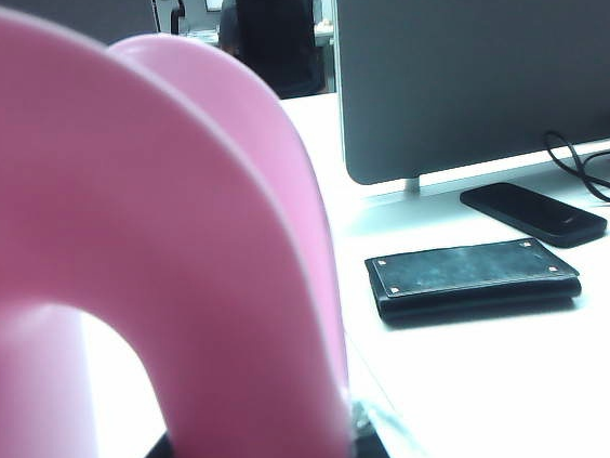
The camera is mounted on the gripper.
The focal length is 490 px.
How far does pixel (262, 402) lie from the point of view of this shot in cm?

7.4

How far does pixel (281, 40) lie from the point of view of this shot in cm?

272.1

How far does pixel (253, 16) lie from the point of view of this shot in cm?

263.5

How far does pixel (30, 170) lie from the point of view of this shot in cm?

6.8

